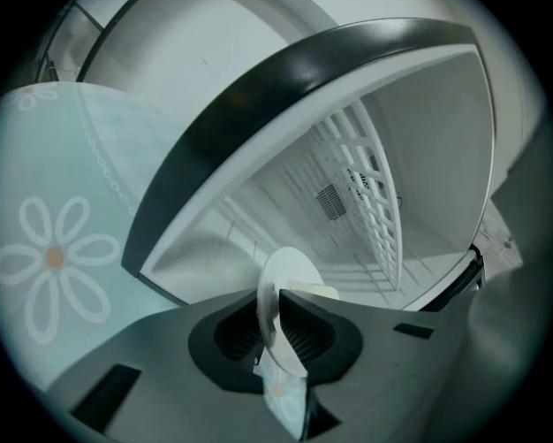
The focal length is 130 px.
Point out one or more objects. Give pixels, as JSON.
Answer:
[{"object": "plate", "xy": [289, 268]}]

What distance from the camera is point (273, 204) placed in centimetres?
28.3

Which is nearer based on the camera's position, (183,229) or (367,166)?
(183,229)

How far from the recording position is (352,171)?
0.142 meters

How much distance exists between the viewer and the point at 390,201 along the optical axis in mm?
101

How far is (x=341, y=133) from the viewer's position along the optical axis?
0.365 feet

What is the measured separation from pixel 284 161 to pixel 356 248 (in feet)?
1.005

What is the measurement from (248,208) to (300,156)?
14.8 centimetres

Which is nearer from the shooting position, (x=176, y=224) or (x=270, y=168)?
(x=176, y=224)

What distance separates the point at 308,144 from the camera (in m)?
0.223

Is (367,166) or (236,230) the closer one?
(367,166)

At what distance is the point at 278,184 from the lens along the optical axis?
0.261 m

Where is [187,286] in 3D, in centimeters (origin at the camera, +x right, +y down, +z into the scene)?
(-8.8, 6.5, 11.0)

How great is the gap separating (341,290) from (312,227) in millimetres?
181

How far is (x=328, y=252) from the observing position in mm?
364

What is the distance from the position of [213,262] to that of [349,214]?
306 mm

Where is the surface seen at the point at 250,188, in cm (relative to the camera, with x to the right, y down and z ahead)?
(-5.3, -6.6, 26.3)

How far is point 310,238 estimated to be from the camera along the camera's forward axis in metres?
0.335
